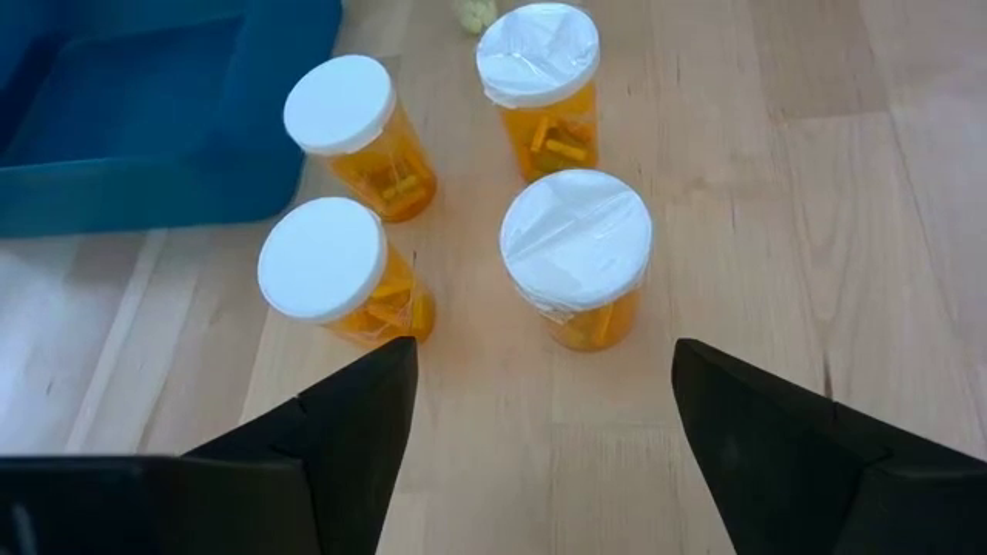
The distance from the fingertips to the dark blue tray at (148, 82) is 37.7 cm.
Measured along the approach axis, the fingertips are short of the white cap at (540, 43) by 10.6 cm.
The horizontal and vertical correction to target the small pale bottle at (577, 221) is 1.3 cm to the right and 2.1 cm up.
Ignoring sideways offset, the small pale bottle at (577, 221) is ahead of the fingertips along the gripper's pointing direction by 5.0 cm.
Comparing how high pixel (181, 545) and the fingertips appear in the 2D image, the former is lower.
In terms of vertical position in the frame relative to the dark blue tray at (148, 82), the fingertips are further down.
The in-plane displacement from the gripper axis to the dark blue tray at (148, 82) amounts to 25.3 cm to the left and 6.9 cm up.
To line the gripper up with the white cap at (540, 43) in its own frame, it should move 0.5 cm to the right and 7.5 cm up.
